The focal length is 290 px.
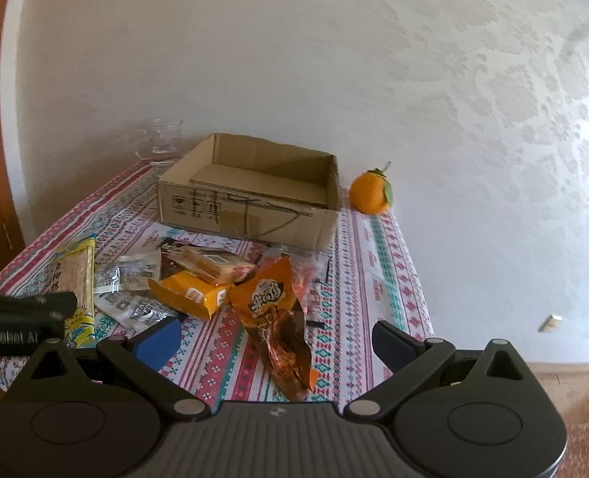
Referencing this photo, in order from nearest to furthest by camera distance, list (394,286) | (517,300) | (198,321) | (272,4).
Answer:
1. (198,321)
2. (394,286)
3. (272,4)
4. (517,300)

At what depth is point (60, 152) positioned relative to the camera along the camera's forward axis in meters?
0.631

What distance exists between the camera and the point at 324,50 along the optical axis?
492mm

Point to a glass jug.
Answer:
[160, 141]

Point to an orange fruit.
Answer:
(372,192)

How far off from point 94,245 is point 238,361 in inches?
8.83

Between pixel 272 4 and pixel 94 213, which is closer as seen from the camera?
pixel 94 213

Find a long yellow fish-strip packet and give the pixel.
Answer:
[75,286]

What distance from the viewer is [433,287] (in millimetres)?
753

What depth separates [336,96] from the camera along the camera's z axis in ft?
1.765

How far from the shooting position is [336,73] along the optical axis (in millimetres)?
515

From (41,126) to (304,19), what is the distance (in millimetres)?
775

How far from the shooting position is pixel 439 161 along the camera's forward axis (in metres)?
0.582

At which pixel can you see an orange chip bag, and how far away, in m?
[268,294], 0.290 m

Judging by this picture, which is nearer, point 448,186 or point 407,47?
point 407,47

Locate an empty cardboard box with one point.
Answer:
(256, 194)

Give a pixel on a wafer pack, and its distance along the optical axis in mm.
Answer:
[212,264], 281 mm

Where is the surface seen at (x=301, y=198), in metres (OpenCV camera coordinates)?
(0.012, -0.073, 0.533)

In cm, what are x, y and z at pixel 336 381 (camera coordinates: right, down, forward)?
(4.1, 13.2, 25.2)

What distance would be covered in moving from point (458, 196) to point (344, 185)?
277 mm

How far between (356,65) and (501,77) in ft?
1.093

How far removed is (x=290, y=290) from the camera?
27.5cm

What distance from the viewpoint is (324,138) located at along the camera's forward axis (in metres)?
0.587
